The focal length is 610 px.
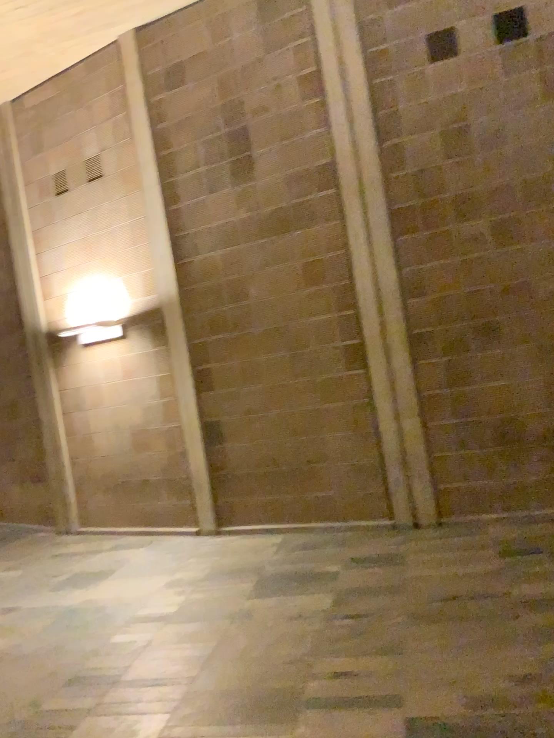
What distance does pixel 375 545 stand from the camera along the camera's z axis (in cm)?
469

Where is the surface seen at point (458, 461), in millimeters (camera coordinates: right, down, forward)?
(1457, 799, 4875)

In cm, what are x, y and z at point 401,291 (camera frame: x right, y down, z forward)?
(101, -56, 492)

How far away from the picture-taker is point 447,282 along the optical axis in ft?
15.9

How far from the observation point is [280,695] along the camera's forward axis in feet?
9.12

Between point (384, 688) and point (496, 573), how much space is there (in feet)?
4.57

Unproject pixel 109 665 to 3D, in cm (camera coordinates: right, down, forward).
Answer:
(-91, 167, 335)

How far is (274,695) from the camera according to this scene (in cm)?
279

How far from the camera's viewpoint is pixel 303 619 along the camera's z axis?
3.55 metres

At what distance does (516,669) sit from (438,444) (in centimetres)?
234

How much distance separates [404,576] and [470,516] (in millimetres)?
1163

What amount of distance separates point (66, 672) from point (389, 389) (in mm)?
3016

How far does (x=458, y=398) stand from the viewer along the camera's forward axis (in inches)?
191

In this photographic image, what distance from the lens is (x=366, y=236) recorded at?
4.98 m

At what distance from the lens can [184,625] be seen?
3729 mm

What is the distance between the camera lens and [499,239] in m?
4.71

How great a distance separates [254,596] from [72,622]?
48.2 inches

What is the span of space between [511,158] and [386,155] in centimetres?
94
